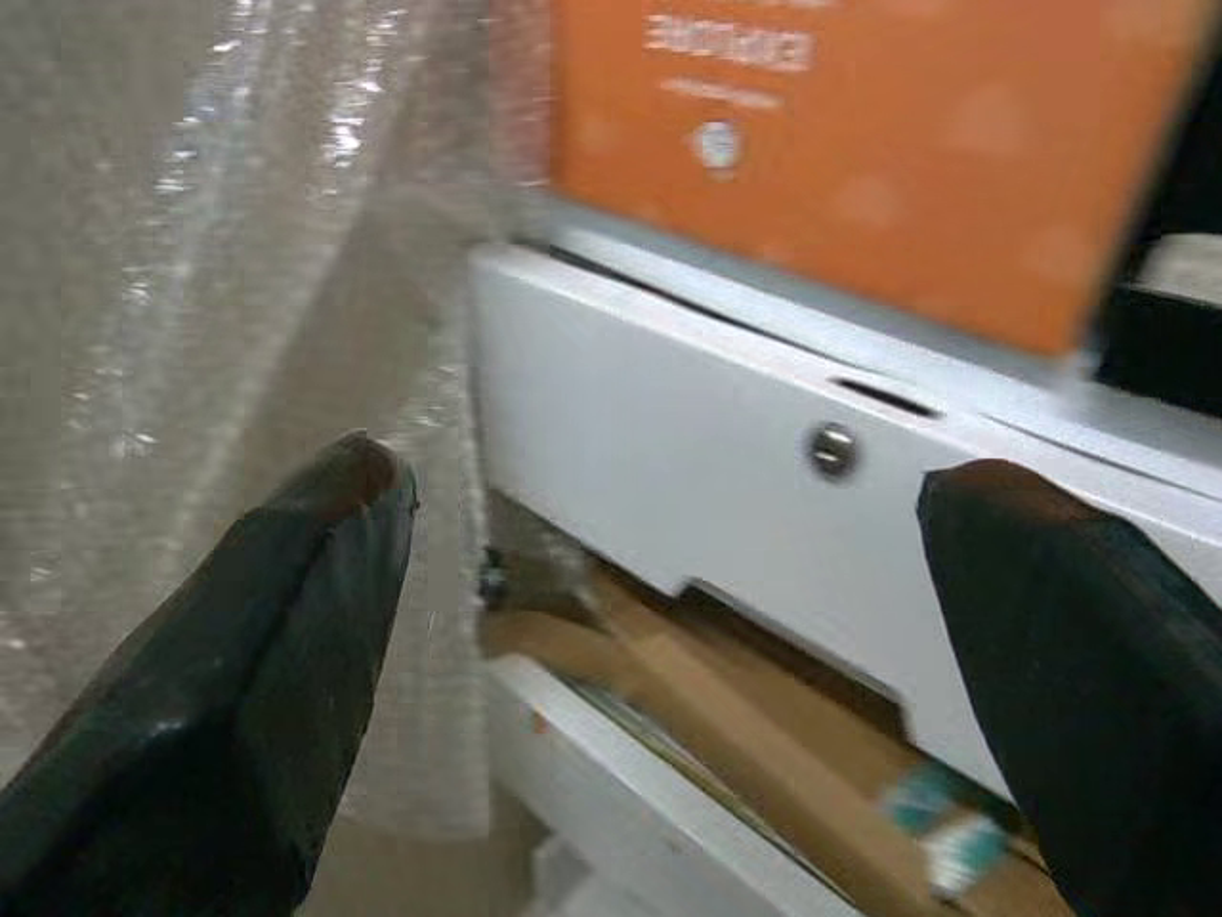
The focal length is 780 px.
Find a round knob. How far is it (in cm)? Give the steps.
Location: (835, 449)
Endpoints: (813, 431), (852, 470)
Size in the image = √((852 − 813)² + (470 − 431)²) = 55 px
Physical size ≈ 2.0 cm
Depth = focal length × physical size / size in the image = 780 × 2.0 / 55 = 28.4 cm
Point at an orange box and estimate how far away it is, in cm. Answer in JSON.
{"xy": [860, 134], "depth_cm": 24.6}
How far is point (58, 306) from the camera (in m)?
0.242
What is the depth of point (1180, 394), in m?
0.221
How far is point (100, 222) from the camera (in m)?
0.241
